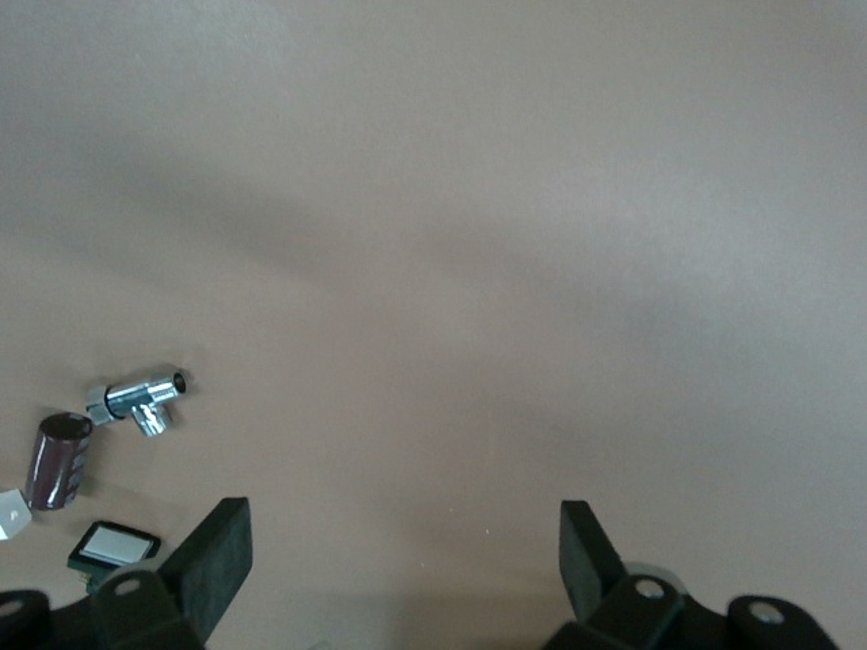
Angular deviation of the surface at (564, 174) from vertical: 90°
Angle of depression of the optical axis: 70°
